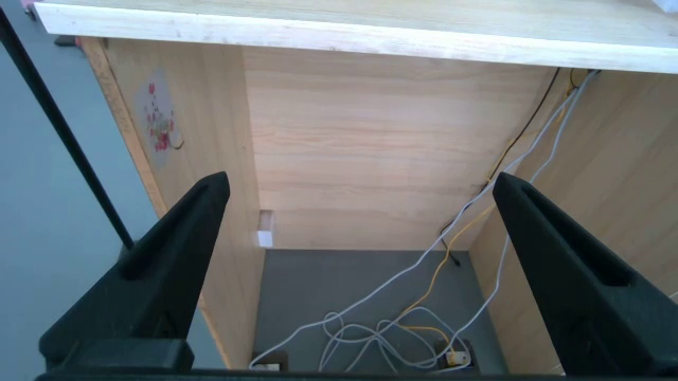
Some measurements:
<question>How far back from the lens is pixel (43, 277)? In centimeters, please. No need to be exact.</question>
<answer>116 cm</answer>
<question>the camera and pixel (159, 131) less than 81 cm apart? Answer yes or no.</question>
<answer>Yes</answer>
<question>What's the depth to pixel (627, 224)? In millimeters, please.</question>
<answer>705 mm</answer>
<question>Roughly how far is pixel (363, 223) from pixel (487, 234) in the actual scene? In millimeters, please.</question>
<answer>403 mm</answer>
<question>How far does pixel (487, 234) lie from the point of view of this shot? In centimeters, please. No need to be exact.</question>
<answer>118 cm</answer>
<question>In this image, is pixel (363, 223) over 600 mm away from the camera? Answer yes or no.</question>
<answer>Yes</answer>
